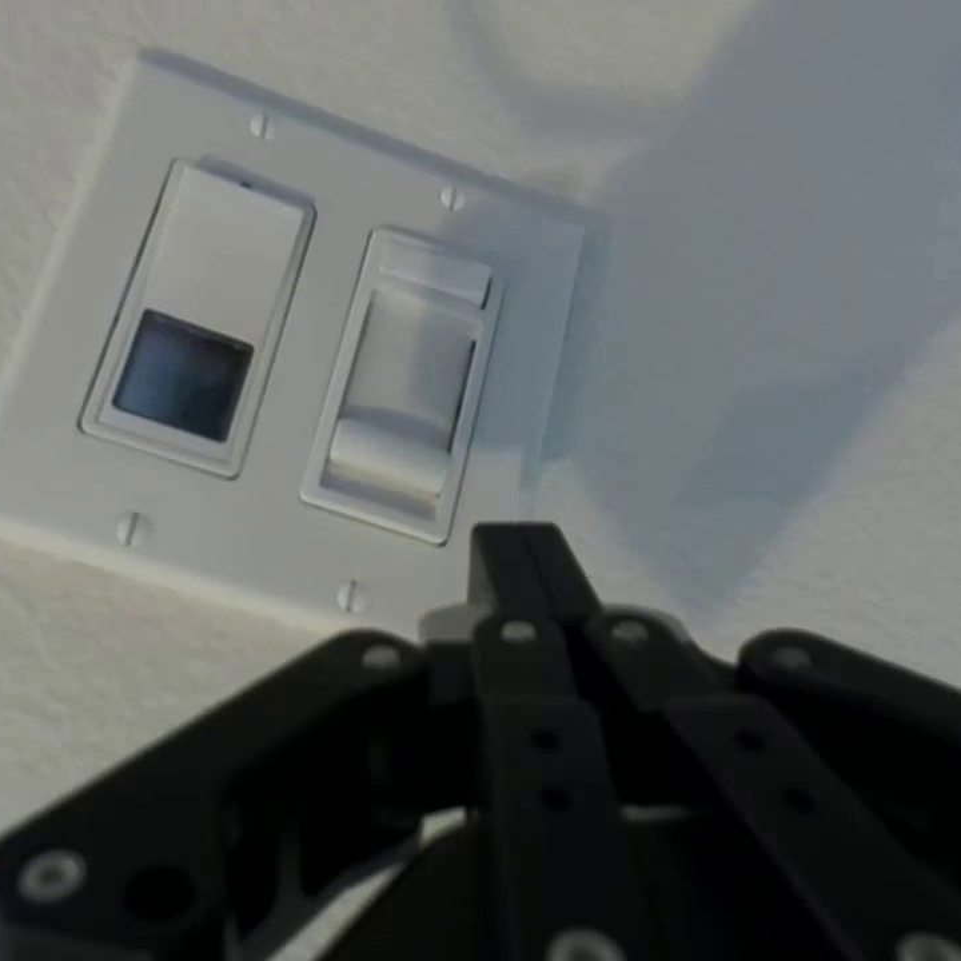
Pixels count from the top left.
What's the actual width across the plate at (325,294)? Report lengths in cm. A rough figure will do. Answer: around 11 centimeters
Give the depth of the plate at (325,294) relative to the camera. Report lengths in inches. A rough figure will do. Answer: around 8 inches
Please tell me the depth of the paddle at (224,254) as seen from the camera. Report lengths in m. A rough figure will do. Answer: around 0.21 meters
